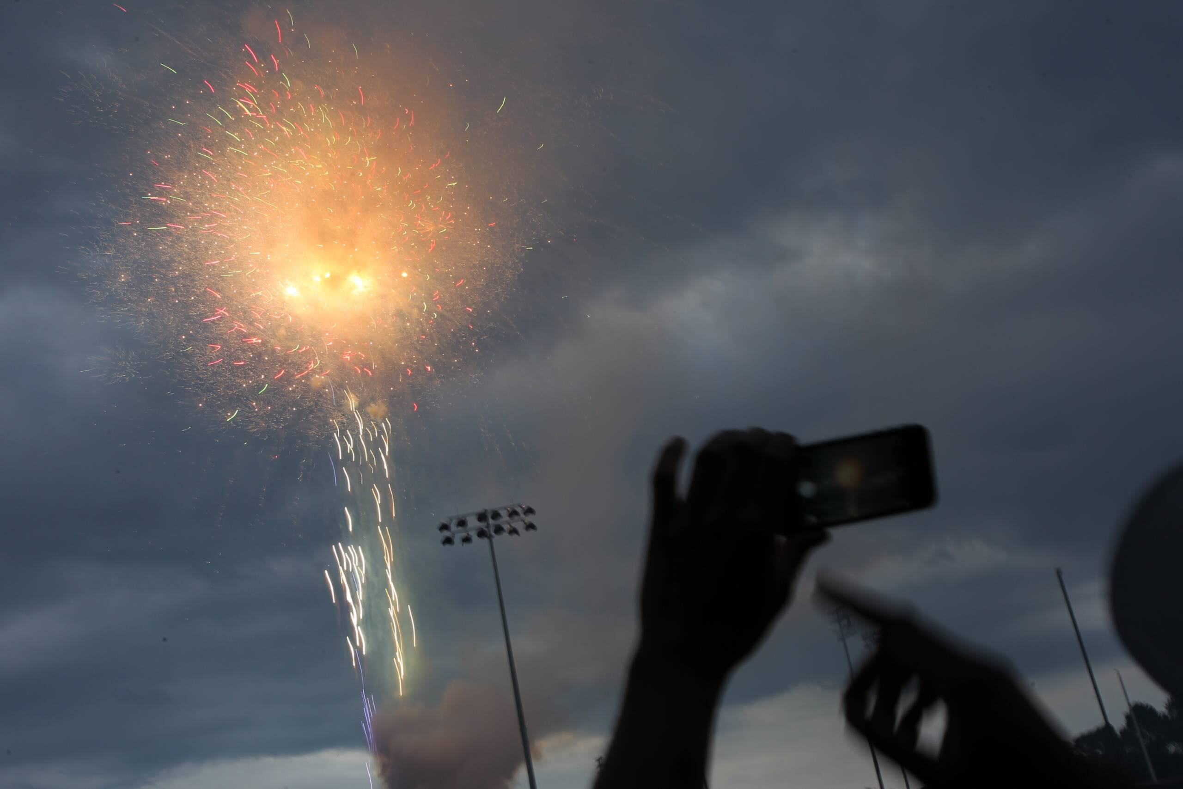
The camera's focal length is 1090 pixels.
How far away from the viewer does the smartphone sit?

~0.749m

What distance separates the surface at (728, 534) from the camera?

~0.687m

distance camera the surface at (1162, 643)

~0.682m

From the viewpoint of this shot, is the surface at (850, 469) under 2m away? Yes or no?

yes

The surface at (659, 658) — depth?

~0.671m

